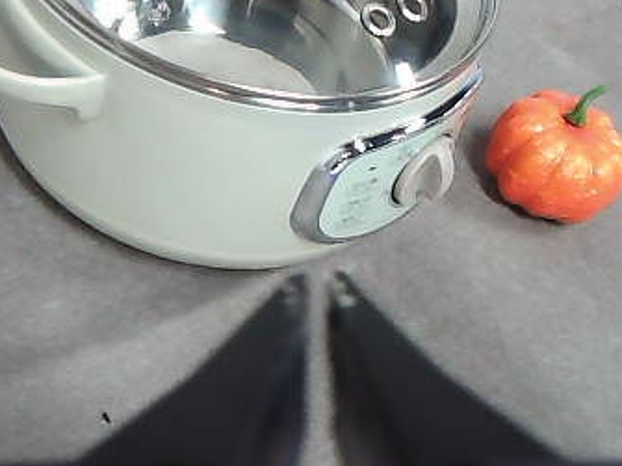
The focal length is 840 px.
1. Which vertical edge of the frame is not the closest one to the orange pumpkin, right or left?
left
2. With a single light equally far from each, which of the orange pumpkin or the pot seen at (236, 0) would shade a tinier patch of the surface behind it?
the orange pumpkin
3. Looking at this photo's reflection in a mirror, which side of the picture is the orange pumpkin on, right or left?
left
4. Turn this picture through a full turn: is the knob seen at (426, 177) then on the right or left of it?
right
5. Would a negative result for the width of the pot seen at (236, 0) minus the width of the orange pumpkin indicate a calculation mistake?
yes
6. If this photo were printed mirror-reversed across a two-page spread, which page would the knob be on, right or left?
left
